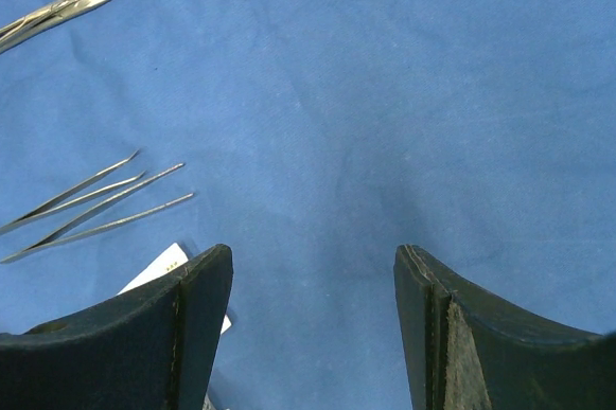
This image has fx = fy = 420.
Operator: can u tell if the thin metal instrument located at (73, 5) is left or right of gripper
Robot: Left, judging by the image.
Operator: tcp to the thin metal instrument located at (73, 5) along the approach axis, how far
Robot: Approximately 187 mm.
